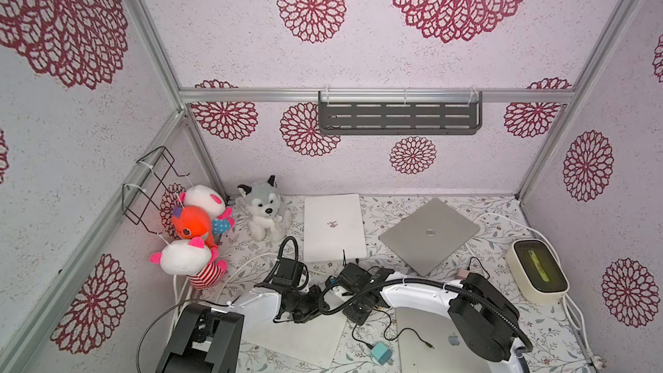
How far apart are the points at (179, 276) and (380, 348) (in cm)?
59.3
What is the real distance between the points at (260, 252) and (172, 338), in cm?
61.4
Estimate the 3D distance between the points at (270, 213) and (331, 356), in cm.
46.0
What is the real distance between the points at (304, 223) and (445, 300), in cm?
70.7
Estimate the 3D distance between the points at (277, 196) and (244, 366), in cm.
49.6
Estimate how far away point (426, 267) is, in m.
1.028
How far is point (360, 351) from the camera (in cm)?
86.2
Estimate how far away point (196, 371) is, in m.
0.447
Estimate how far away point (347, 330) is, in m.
0.900
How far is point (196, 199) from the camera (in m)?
0.954
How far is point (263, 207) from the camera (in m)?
0.973
